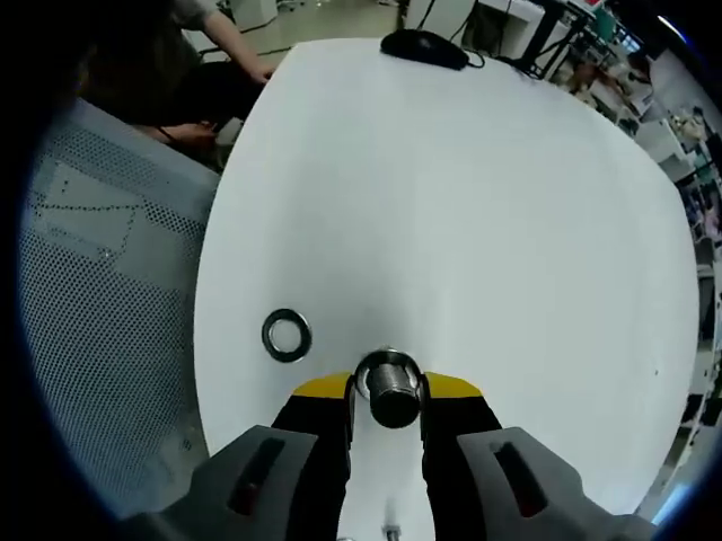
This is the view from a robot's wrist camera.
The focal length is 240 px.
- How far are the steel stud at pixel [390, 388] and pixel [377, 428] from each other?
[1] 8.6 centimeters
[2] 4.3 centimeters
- 1
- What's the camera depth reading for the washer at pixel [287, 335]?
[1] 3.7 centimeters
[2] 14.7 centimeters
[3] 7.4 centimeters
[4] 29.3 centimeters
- 2
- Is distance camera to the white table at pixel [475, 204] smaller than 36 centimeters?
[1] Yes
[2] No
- 1
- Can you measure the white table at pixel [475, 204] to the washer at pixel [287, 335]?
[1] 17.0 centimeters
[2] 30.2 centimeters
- 1
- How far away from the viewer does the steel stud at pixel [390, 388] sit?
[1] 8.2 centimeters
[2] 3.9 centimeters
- 1
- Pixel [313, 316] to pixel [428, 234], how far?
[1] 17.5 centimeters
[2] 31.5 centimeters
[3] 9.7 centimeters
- 3
